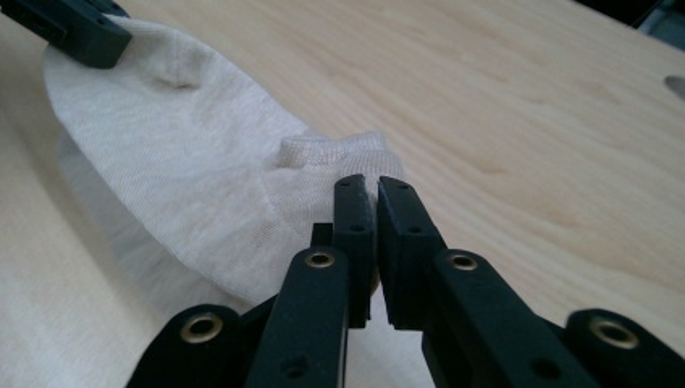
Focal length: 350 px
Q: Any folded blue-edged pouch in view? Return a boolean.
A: False
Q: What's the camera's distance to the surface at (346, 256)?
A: 7.2 centimetres
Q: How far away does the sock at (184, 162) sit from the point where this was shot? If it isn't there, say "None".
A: 14.2 centimetres
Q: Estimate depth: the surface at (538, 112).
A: 26.5 centimetres
